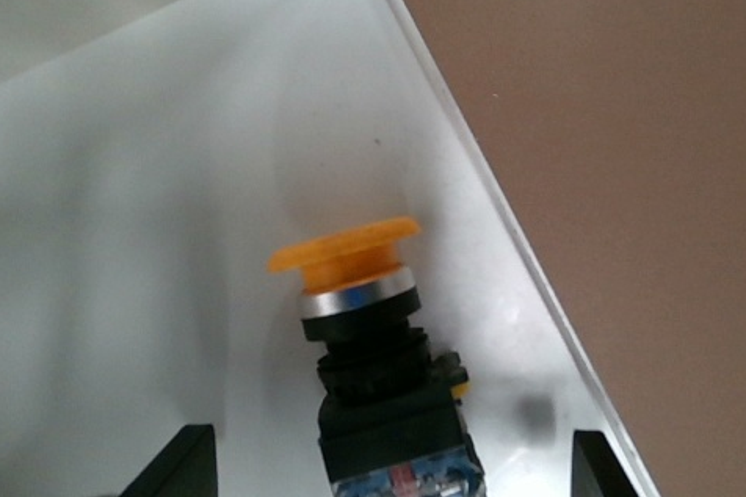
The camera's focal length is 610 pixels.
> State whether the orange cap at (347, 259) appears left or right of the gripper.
left
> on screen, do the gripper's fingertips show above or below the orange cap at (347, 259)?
below
